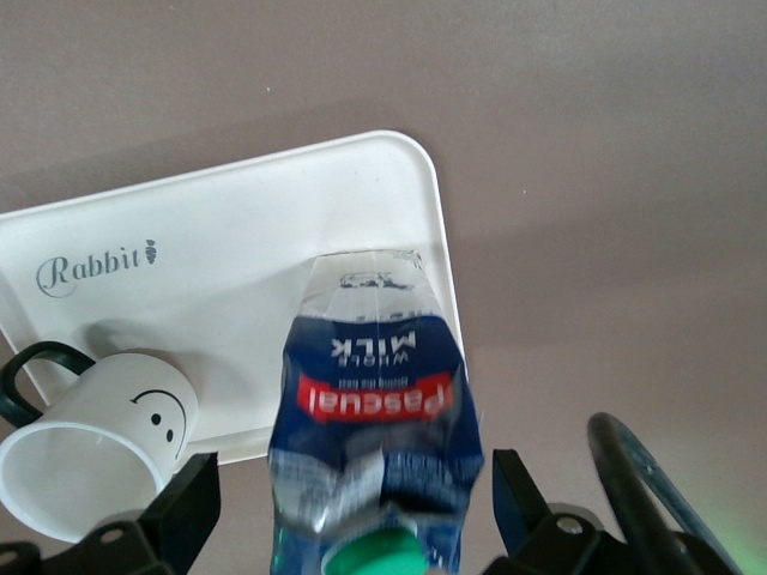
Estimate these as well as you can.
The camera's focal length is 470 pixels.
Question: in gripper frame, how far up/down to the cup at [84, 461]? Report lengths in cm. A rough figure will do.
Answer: Down 7 centimetres.

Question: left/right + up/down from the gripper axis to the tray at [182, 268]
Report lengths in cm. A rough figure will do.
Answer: Left 13 centimetres / up 6 centimetres.

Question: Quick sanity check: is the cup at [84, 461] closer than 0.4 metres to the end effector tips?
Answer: Yes.

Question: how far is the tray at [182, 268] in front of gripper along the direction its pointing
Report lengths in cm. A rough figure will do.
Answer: ~16 centimetres.

